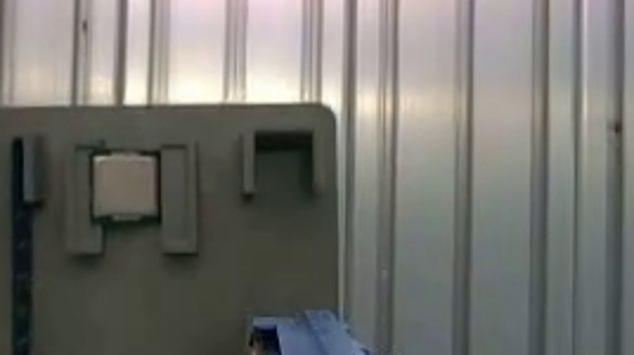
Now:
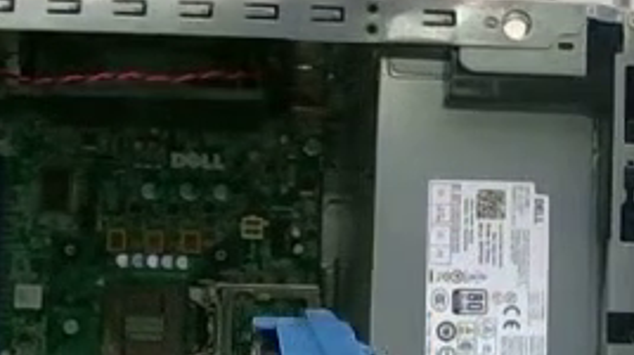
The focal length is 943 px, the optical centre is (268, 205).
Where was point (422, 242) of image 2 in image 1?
out of view
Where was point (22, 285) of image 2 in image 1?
out of view
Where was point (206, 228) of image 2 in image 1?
out of view
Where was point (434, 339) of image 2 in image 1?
out of view
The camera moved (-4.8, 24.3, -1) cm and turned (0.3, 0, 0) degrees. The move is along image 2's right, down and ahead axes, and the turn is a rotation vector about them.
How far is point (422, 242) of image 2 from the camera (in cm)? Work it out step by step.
Match in image 1: out of view, so can't triangulate
Estimated depth ≈ 32.7 cm
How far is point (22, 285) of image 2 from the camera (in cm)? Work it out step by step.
Match in image 1: out of view, so can't triangulate
Estimated depth ≈ 46.5 cm
